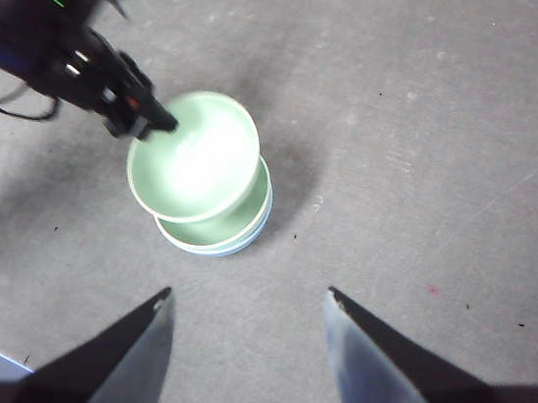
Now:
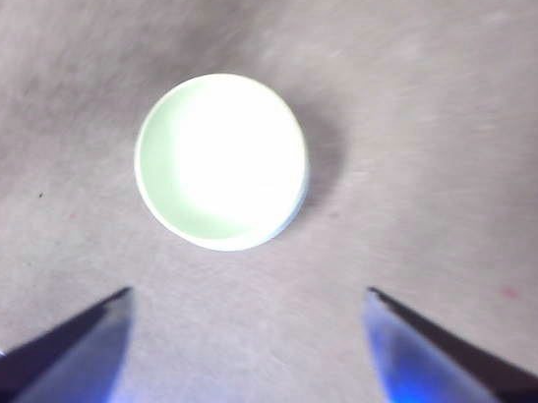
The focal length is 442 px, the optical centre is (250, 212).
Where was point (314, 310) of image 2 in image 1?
[280, 309]
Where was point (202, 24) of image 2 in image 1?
hidden
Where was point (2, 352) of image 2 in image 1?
[11, 357]
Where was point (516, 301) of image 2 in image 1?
[438, 296]
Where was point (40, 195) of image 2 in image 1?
[56, 228]
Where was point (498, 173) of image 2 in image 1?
[416, 202]
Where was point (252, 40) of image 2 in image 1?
hidden
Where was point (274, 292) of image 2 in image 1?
[248, 297]
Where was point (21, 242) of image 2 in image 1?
[36, 265]
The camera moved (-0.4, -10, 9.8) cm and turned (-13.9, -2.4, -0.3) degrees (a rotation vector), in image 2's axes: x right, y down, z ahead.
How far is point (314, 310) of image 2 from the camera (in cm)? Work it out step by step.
Match in image 1: (280, 309)
Lens distortion: small
Corrected for the turn = (280, 309) rotated by (13.9, 2.4, 0.3) degrees = (298, 201)
Parallax in y = 201 - 310 = -109 px
Pixels from centre = 201 - 212 = -11 px
Depth = (focal length * move down - pixels from centre * move ahead) / parallax = (442 * (-10) - (-11) * 9.8) / (-109) = (-4420 - (-107.8)) / (-109) = -4312.2 / (-109) = 39.6 cm
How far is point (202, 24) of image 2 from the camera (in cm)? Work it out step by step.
Match in image 1: hidden, so can't triangulate
Depth by eye ~ 47.9 cm
